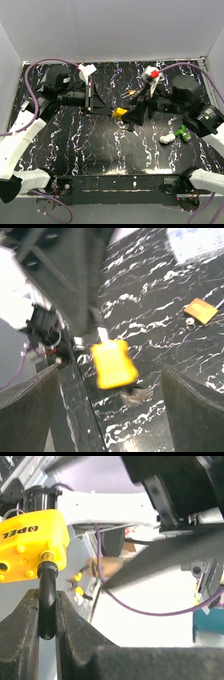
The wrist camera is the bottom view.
Question: Does the point at (185, 497) or the point at (56, 527) sit farther from the camera?
Answer: The point at (185, 497)

Question: Work out whether the point at (134, 517) or the point at (197, 632) is the more distant one.
Answer: The point at (197, 632)

Question: I need the actual distance from the point at (197, 632) to the point at (64, 499), not the on-screen one.
Answer: ~2.515 meters

Question: How far back from the lens is the point at (22, 607)?
Answer: ~0.107 meters

Question: Report the depth value at the point at (64, 499).
Answer: ~0.516 meters

Question: Give the 3D distance separating the point at (90, 462) and the point at (56, 527).
Answer: ~0.683 meters

Question: Distance of the point at (90, 462) from camera < 0.4 meters? Answer yes or no.
Answer: No

Question: How far is the point at (185, 497) from the point at (134, 517)?
Answer: ~0.327 meters

